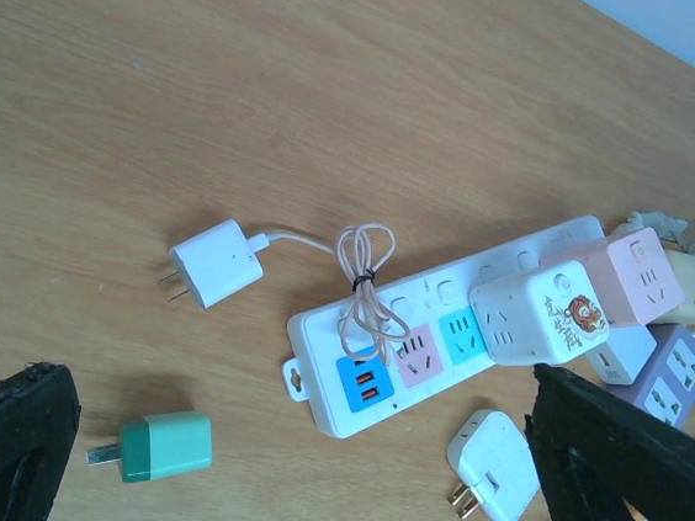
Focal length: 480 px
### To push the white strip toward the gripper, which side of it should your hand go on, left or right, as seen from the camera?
right

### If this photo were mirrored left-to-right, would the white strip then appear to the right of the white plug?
no

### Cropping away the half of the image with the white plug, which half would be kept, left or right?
right

